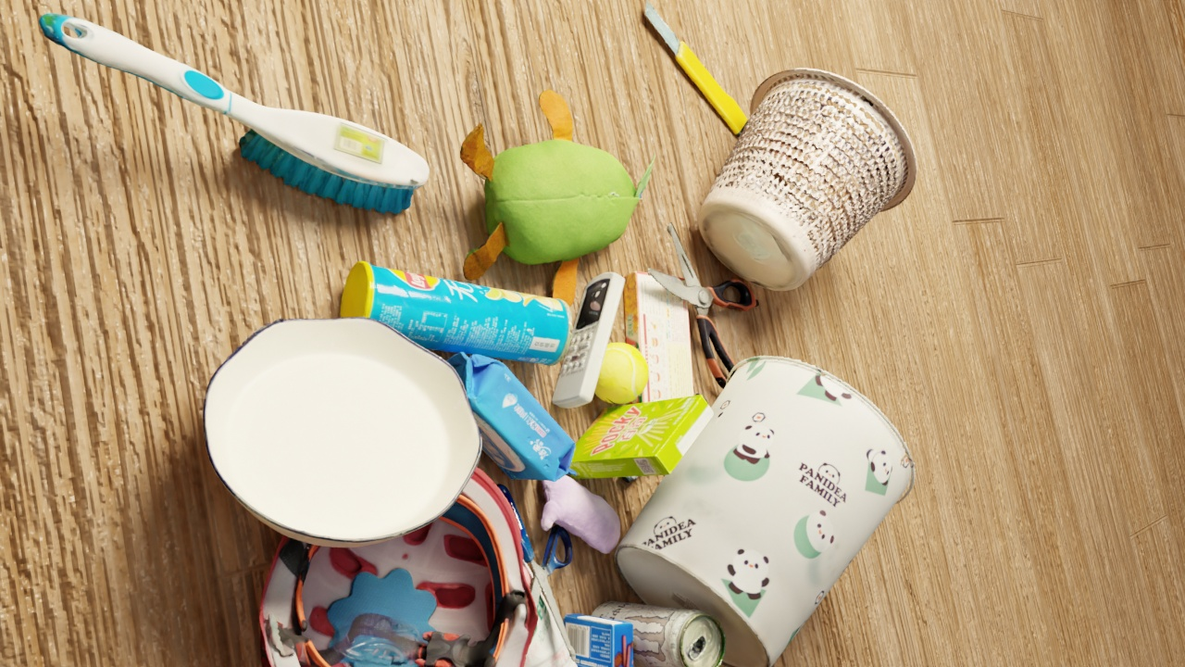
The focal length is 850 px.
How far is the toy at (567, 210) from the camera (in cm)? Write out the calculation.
Opposite edges: (556, 92), (556, 298)
Actual size parallel to the image plane ≈ 21.2 cm
Size in pixels = 298 − 92 = 206 px
Depth = focal length × actual size ÷ size in pixels = 850 × 21.2 ÷ 206 = 87.5 cm
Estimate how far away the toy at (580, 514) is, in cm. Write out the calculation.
Opposite edges: (545, 499), (621, 528)
Actual size parallel to the image plane ≈ 8.1 cm
Size in pixels = √((621 − 545)² + (528 − 499)²) = 81 px
Depth = focal length × actual size ÷ size in pixels = 850 × 8.1 ÷ 81 = 85.0 cm
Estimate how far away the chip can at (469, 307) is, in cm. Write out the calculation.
Opposite edges: (342, 295), (567, 339)
Actual size parallel to the image plane ≈ 21.7 cm
Size in pixels = √((567 − 342)² + (339 − 295)²) = 229 px
Depth = focal length × actual size ÷ size in pixels = 850 × 21.7 ÷ 229 = 80.5 cm
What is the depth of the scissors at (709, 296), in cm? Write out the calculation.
Opposite edges: (669, 224), (724, 386)
Actual size parallel to the image plane ≈ 20.1 cm
Size in pixels = √((724 − 669)² + (386 − 224)²) = 171 px
Depth = focal length × actual size ÷ size in pixels = 850 × 20.1 ÷ 171 = 99.9 cm
